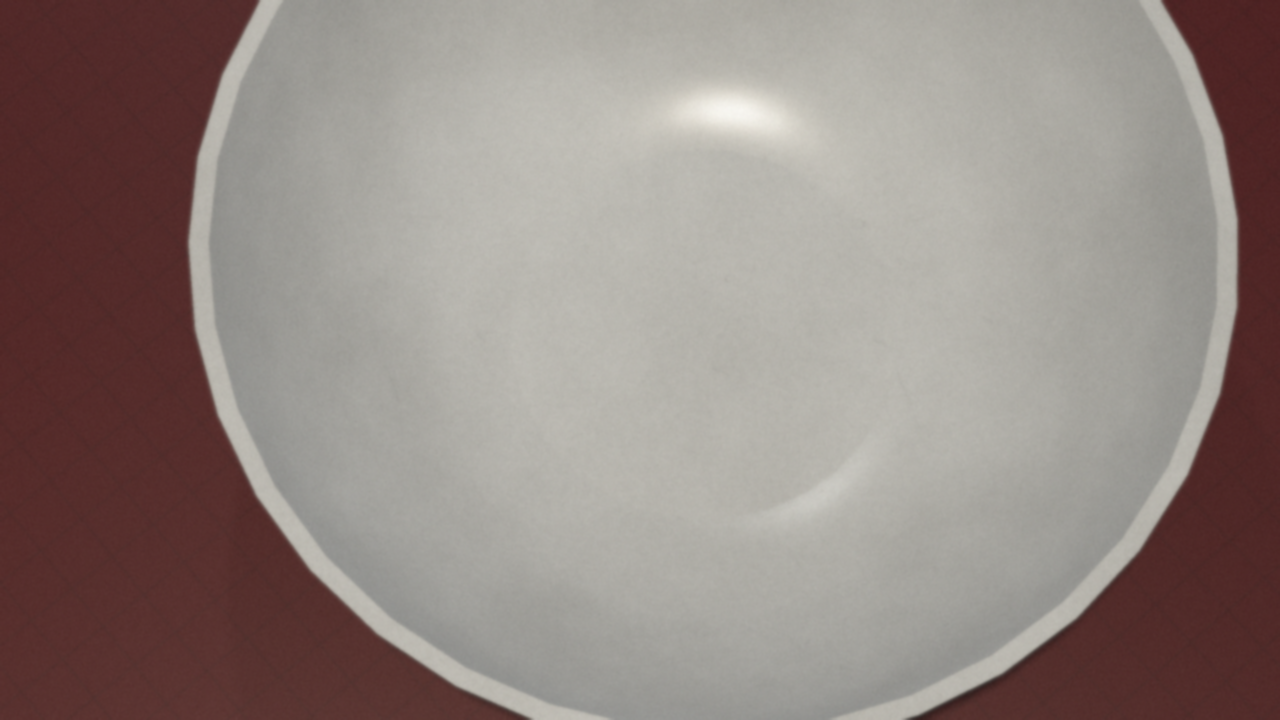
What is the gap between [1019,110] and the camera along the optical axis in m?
0.532

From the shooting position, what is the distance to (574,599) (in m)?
0.516

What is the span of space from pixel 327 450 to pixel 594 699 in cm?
6.0

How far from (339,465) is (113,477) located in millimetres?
50

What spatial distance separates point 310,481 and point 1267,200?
17.4 cm

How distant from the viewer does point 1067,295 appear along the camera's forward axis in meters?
0.525

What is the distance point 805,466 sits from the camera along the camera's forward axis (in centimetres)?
53.3

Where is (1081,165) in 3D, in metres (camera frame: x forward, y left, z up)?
(0.524, -0.072, 0.032)

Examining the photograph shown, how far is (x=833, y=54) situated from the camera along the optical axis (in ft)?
1.788

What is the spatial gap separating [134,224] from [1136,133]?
17.0 centimetres

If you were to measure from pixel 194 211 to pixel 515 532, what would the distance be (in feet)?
0.252

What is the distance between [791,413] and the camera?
535 millimetres

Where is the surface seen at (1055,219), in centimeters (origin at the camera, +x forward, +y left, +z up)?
(52.9, -6.8, 2.3)

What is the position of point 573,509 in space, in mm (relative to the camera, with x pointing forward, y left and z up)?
(529, 11, -25)

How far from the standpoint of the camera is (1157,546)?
21.00 inches

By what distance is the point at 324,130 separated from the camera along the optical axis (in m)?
0.520

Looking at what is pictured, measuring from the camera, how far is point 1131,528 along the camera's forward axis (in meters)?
0.478

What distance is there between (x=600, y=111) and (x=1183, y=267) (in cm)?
10.7
